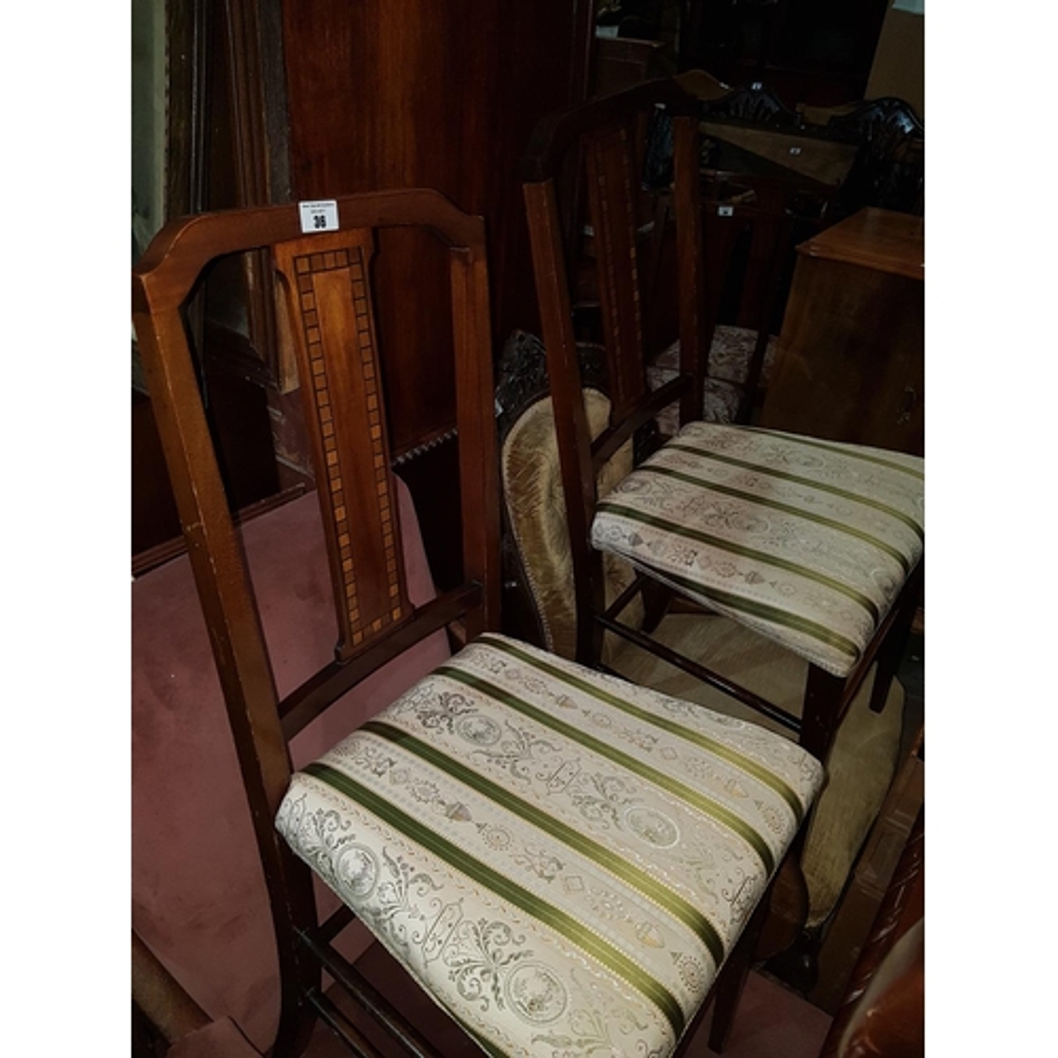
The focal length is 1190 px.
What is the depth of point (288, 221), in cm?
104.5
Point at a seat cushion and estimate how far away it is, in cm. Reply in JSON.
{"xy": [775, 534], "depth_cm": 147.4}
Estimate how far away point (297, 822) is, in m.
1.17
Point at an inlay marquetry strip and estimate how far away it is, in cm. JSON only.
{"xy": [350, 441], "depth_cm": 116.3}
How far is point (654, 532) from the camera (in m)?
1.49
